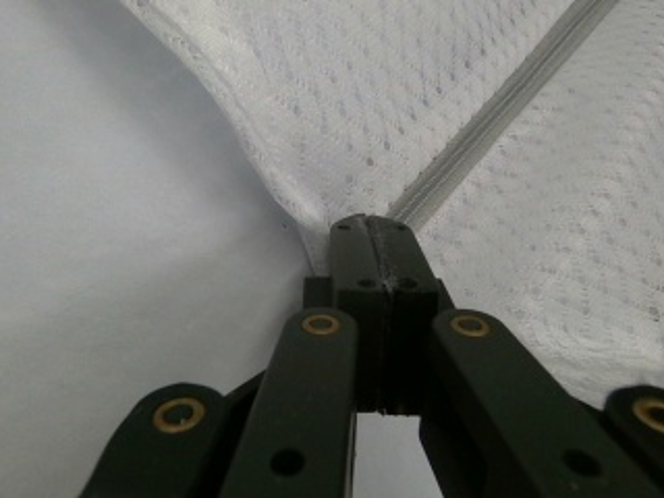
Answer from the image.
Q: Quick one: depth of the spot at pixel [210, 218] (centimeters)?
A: 10.0 centimeters
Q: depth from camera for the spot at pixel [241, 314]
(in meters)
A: 0.099 meters
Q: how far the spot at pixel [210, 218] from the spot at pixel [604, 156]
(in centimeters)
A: 15.6 centimeters
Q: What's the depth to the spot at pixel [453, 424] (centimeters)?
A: 6.6 centimeters
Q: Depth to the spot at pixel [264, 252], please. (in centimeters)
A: 10.1 centimeters
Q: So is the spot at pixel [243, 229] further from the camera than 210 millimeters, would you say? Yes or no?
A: No
